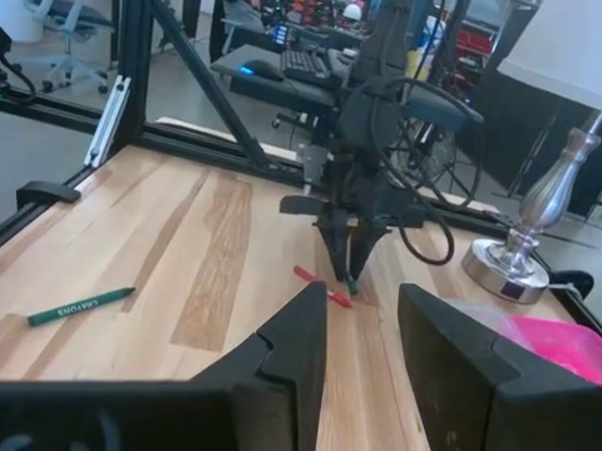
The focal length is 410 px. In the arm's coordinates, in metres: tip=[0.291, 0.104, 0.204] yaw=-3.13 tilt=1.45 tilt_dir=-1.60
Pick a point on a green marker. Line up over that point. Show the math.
Green marker: at (92, 302)
Where the gripper would land: below the picture
Error right in the picture ≈ -0.161 m
Error up in the picture ≈ 0.202 m
Picture right, in the arm's axes = (cos(yaw), sin(yaw)) = (cos(-3.13), sin(-3.13)) = (-1.000, -0.012)
Picture up, in the arm's axes = (-sin(yaw), cos(yaw)) = (0.012, -1.000)
Move = error right × picture right + error up × picture up = -0.161 × (-1.000, -0.012) + 0.202 × (0.012, -1.000) = (0.163, -0.200) m
New position = tip + move = (0.291, 0.104) + (0.163, -0.200) = (0.454, -0.096) m
Distance to move = √(0.163² + (-0.200)²) = 0.258 m
Lined up to begin with (within 0.02 m)? 0.258 ≥ 0.02, so no
